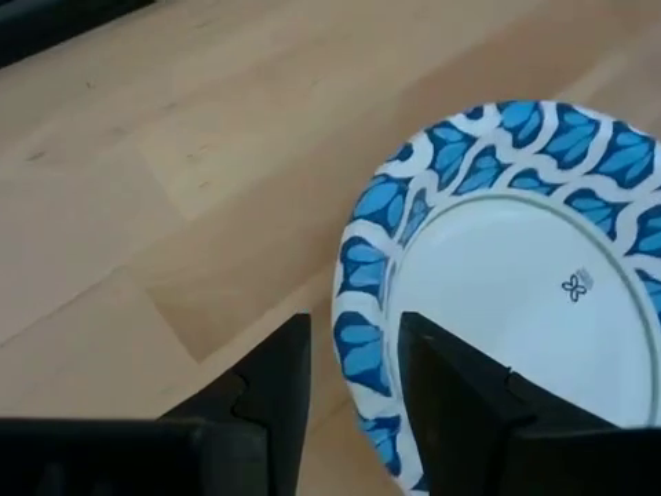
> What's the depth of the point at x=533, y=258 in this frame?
19.9 centimetres
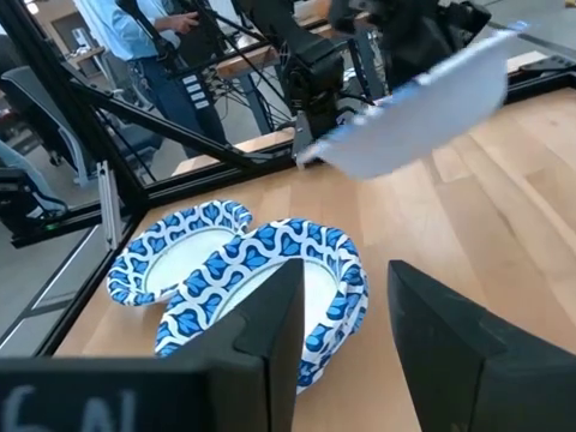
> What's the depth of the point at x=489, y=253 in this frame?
34.6 centimetres
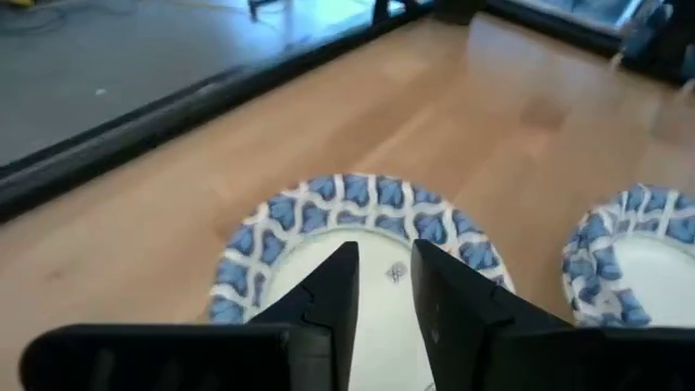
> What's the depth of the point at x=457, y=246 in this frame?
24.3 centimetres
